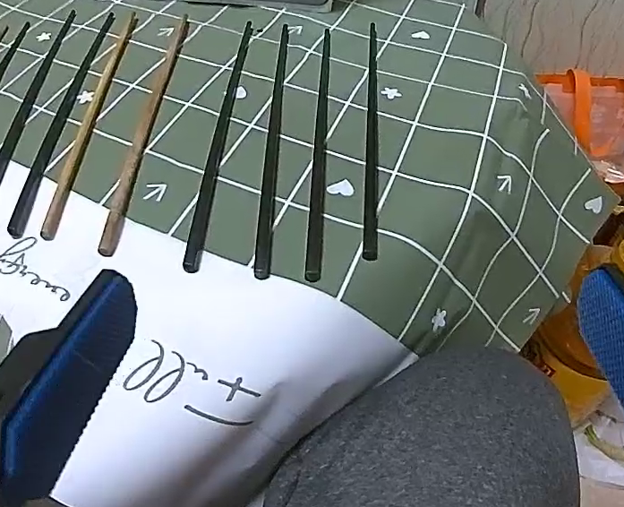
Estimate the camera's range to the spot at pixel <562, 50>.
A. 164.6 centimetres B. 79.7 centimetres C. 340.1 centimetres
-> B.
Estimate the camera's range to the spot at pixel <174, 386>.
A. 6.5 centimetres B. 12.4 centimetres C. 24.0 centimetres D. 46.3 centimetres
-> C.
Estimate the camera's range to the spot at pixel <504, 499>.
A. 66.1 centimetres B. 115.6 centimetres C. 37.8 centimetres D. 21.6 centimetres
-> D.
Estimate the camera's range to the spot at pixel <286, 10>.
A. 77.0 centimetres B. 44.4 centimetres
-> B.
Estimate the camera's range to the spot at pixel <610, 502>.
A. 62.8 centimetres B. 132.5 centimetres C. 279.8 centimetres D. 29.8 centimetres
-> A.
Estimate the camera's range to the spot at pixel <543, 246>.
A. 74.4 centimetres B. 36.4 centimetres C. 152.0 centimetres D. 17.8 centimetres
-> B.
